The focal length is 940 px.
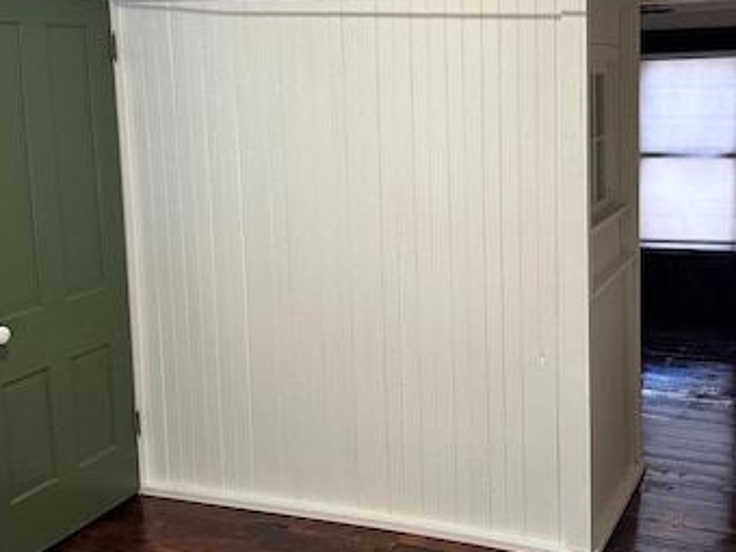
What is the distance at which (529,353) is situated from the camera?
3.25 metres

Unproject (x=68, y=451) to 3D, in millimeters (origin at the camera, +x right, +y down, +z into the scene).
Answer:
(-1102, 644, 3655)

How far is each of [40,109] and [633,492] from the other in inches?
107

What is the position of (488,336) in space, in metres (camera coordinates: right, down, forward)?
(0.43, 0.21, 3.30)

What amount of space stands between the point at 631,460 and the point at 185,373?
188 cm

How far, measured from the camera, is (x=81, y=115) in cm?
356

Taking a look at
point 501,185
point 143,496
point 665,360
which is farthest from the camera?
point 665,360

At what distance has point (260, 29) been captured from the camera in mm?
3415

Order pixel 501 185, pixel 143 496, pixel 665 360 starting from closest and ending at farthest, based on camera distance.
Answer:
pixel 501 185 < pixel 143 496 < pixel 665 360

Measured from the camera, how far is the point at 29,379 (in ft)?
11.3

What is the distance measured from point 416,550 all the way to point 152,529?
1039mm

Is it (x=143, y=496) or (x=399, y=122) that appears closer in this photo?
(x=399, y=122)

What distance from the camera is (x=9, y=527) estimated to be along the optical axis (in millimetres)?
3423

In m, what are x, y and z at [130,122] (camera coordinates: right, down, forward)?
(-0.92, -0.60, 3.74)

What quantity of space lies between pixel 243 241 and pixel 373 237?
0.54m

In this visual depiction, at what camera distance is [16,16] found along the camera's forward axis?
3238 millimetres

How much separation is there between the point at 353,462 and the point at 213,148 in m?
1.31

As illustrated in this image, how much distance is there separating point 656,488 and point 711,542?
0.48 meters

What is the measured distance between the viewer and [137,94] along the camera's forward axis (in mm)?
3699

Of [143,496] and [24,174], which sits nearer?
[24,174]

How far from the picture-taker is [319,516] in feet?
12.3

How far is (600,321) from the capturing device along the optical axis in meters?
3.34

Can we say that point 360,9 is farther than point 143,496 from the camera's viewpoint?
No
